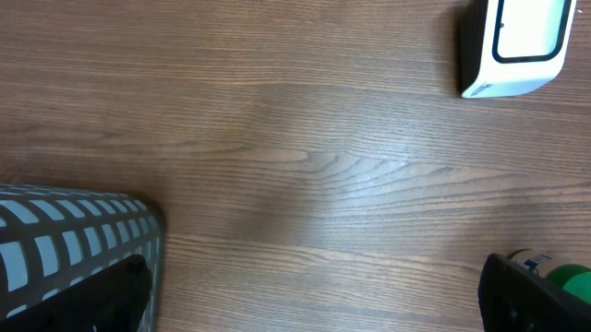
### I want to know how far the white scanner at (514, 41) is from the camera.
31.2 cm

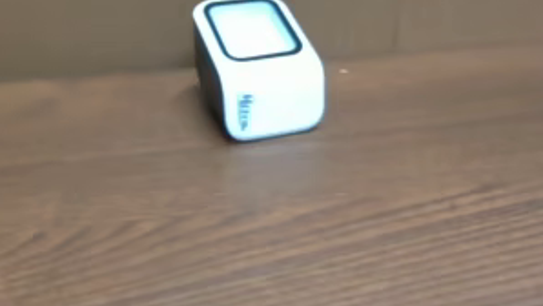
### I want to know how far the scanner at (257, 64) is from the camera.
47.5 cm

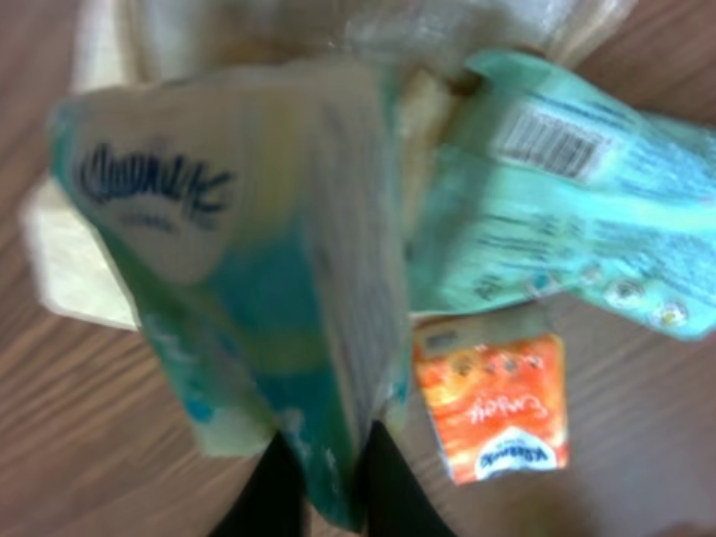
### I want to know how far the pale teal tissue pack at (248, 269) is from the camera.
6.2 cm

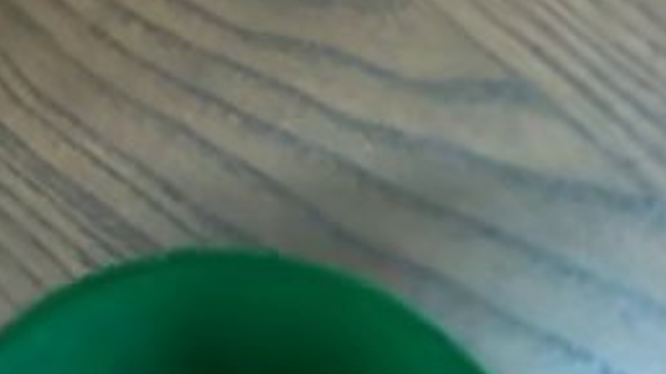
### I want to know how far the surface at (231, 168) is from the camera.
16.9 cm

